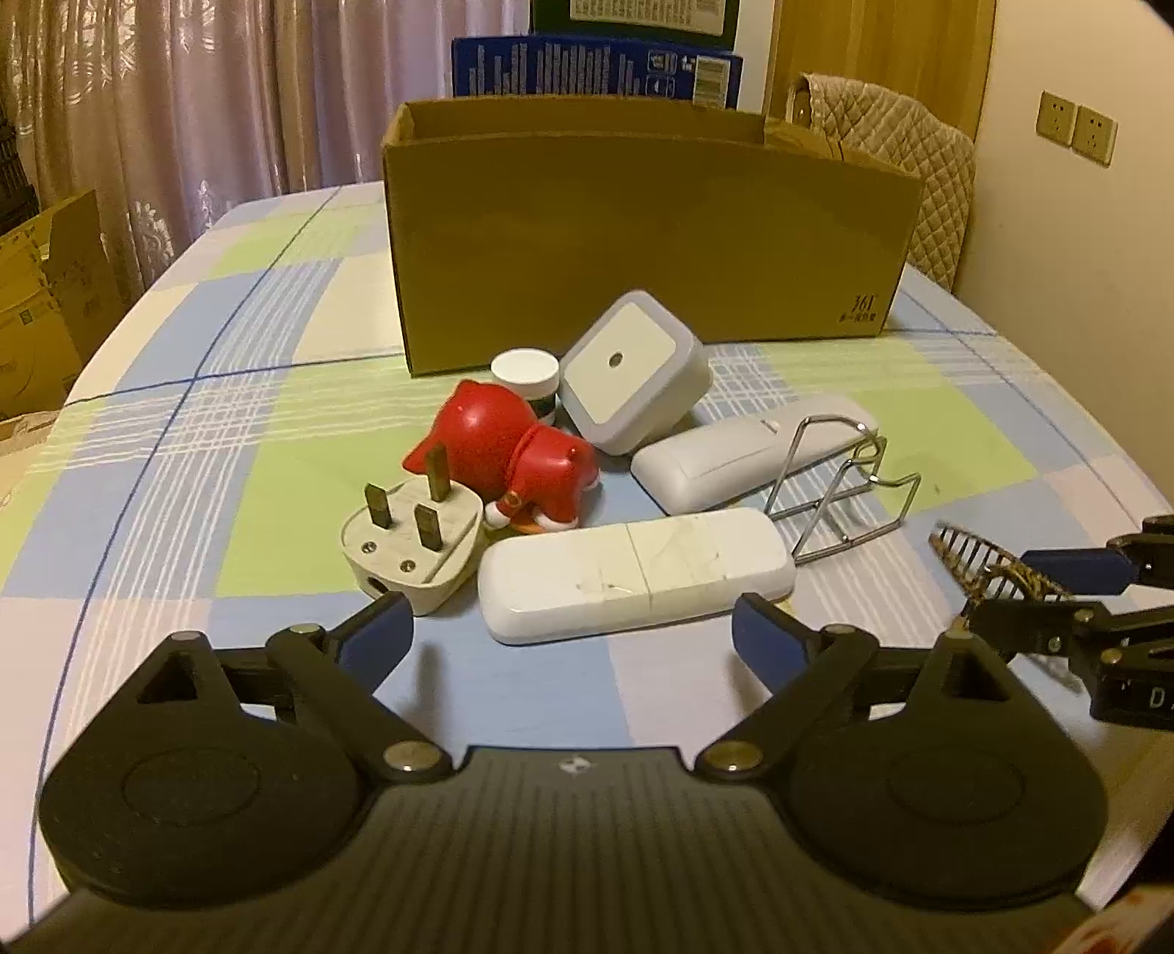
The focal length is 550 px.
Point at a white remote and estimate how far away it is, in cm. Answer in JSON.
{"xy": [613, 577], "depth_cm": 17.9}
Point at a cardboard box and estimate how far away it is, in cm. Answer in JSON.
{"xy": [527, 210], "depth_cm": 24.1}
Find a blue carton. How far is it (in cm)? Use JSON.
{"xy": [536, 64], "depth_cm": 40.2}
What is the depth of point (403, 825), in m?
0.047
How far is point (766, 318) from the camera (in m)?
0.323
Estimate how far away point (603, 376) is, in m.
0.241
